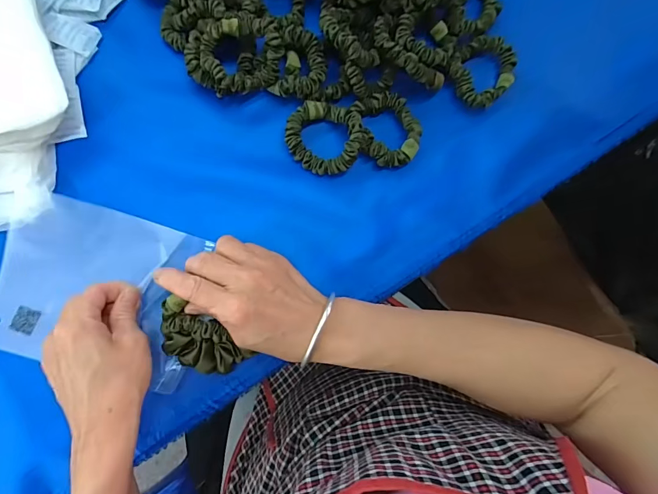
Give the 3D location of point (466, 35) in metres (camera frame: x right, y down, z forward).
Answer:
(0.124, -0.195, 0.367)

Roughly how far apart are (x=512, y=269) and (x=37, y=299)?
75.9 cm

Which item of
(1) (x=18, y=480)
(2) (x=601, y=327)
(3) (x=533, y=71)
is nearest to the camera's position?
(1) (x=18, y=480)

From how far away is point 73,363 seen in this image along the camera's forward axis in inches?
8.95

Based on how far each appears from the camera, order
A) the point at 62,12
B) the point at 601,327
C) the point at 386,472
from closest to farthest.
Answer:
the point at 386,472 < the point at 62,12 < the point at 601,327

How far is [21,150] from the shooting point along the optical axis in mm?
290

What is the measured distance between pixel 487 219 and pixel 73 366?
0.350m

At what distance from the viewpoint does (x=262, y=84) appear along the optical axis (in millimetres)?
328

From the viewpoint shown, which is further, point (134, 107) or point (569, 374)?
point (134, 107)

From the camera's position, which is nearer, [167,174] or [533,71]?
[167,174]

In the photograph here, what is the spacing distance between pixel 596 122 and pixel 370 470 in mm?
373

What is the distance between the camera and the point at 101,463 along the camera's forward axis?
21.6 cm

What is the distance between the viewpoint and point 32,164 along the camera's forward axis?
0.965 ft

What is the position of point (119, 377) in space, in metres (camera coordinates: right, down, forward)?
(-0.140, 0.087, 0.233)

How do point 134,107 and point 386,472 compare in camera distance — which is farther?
point 134,107

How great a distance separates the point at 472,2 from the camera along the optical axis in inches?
15.51

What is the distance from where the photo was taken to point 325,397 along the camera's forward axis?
368 millimetres

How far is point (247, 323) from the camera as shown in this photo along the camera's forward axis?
25.1 centimetres

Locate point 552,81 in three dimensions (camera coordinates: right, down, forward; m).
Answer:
(0.217, -0.162, 0.398)

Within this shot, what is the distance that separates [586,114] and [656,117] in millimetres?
62

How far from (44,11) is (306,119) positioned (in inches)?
10.02

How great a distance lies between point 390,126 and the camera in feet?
1.183

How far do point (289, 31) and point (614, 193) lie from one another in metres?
0.384
